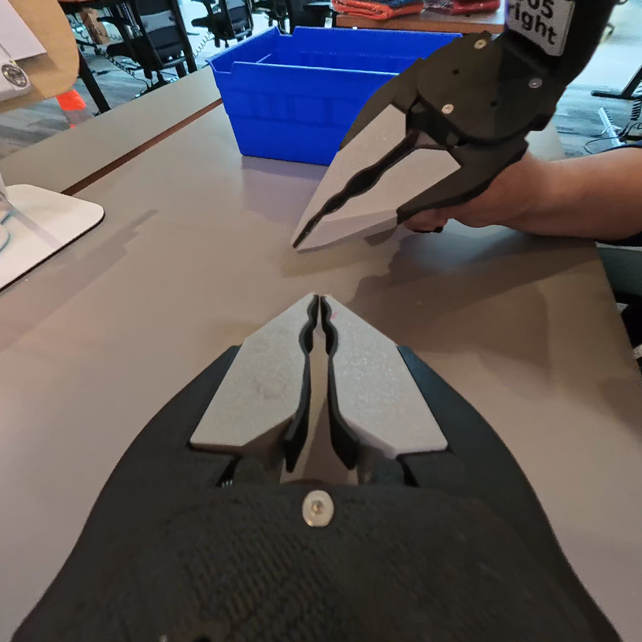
> How much larger is the depth of the point at x=227, y=79 than that of the point at x=405, y=395, in centimetres? Roughly is fine. Say it as you would aloud.
Twenty-three centimetres
> Give an estimate of the distance between the point at x=186, y=129 and the point at x=227, y=79. Measure in centimetres. Roughly is fine. Say it as you would aloud.
Eighteen centimetres
> What's the additional depth of the point at x=482, y=237 compared with the point at x=90, y=309, in centimetres? Roughly is fine. Say it as you would aloud.
Five centimetres
> Does the point at x=186, y=129 appear closer to the camera than the point at x=271, y=246 in this picture? True or false?
False
